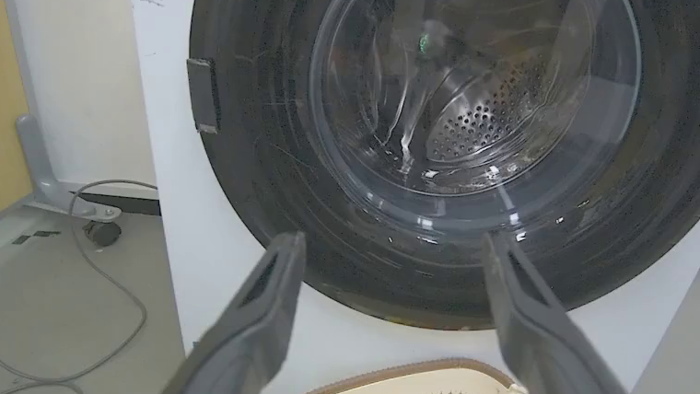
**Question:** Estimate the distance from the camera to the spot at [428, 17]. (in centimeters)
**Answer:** 43.5 cm

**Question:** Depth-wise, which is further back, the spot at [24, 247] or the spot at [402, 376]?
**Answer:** The spot at [24, 247]

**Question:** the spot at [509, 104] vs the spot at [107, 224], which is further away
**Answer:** The spot at [107, 224]

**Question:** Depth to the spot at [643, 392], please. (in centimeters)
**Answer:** 69.3 cm

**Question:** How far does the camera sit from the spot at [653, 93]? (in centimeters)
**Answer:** 39.6 cm

